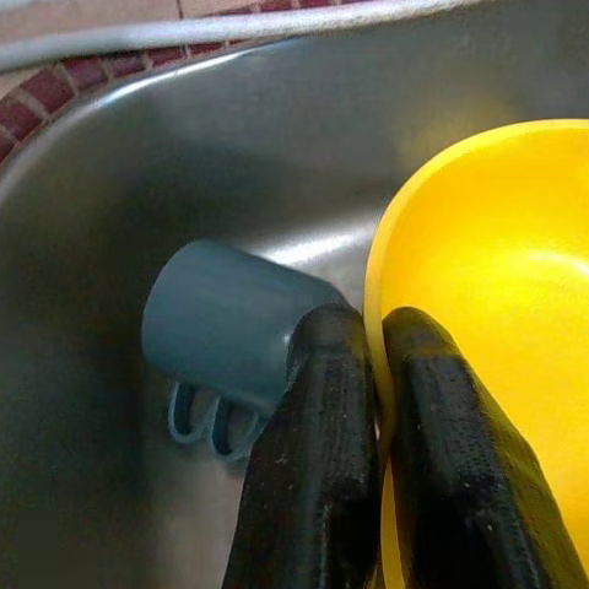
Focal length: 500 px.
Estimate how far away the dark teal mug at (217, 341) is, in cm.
26.6
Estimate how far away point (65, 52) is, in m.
0.224
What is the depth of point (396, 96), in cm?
27.1
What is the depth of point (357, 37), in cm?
24.0
